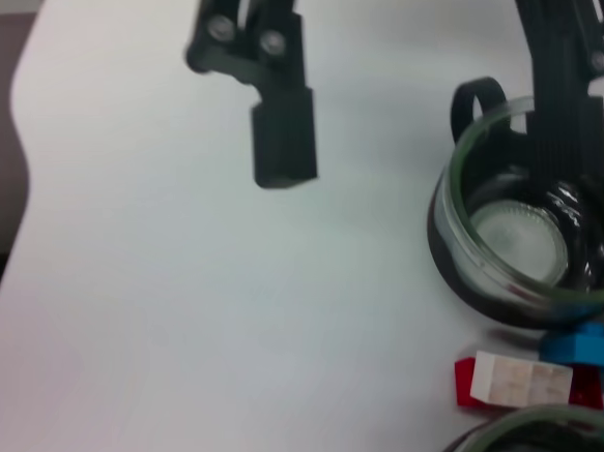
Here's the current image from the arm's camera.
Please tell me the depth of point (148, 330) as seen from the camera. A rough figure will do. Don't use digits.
Twenty-three centimetres
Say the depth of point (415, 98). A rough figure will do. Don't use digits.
Twenty-eight centimetres
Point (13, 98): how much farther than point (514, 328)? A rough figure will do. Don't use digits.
Four centimetres
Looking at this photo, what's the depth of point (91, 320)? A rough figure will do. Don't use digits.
Twenty-three centimetres
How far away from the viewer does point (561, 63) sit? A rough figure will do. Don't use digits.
Sixteen centimetres
